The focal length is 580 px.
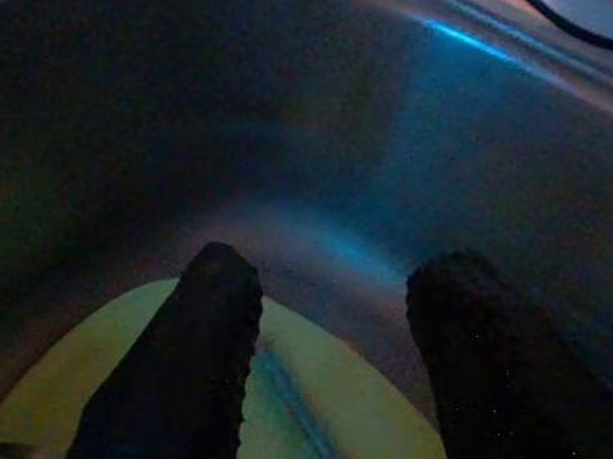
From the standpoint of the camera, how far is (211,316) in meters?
0.078

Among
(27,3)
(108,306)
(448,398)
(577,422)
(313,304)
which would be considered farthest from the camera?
(313,304)

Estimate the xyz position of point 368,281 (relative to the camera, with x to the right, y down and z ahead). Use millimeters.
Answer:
(35, 30, 337)

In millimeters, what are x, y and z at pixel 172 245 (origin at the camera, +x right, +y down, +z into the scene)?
(-73, 9, 306)

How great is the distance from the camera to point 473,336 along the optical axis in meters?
0.077

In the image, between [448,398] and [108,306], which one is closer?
[448,398]

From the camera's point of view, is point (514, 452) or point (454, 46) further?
point (454, 46)

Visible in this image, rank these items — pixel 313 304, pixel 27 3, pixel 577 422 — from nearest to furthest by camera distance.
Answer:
pixel 577 422
pixel 27 3
pixel 313 304

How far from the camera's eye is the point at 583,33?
0.329m

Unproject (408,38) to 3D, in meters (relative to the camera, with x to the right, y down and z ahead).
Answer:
(0.052, -0.099, 0.295)

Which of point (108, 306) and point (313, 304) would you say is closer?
point (108, 306)

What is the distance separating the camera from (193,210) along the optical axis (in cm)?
31.3

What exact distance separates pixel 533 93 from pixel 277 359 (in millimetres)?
184

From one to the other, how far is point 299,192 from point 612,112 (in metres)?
0.167

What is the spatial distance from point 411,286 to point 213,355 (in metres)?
0.043

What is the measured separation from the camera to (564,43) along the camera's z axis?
30.4cm

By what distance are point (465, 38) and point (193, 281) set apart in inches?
9.84

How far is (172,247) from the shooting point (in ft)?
1.003

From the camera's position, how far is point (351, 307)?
12.85 inches

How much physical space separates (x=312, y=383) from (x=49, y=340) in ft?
0.402

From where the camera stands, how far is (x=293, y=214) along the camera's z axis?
1.110ft

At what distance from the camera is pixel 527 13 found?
326 mm

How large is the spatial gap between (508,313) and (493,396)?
12 millimetres
